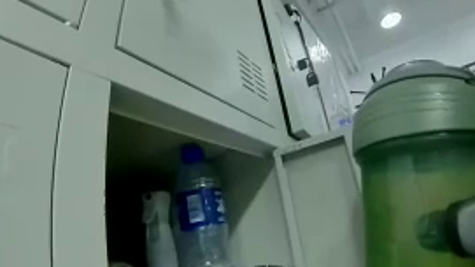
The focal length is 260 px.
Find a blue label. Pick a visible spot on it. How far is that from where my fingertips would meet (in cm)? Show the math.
Where the fingertips would meet: pixel (288, 257), depth: about 11.0 cm
Blue label: pixel (200, 206), depth: about 31.2 cm
Ahead = object depth - fingertip depth = 31.2 - 11.0 = 20.2 cm
Right of the fingertips: about -9.2 cm
Down from the fingertips: about 3.3 cm
Straight-line distance = sqrt(ahead^2 + right^2 + down^2) = sqrt(20.2^2 + (-9.2)^2 + 3.3^2) = 22.4 cm
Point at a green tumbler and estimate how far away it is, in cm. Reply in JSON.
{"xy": [426, 129], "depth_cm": 11.1}
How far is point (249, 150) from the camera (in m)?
0.334
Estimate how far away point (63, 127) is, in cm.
12.5
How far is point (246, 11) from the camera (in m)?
0.435
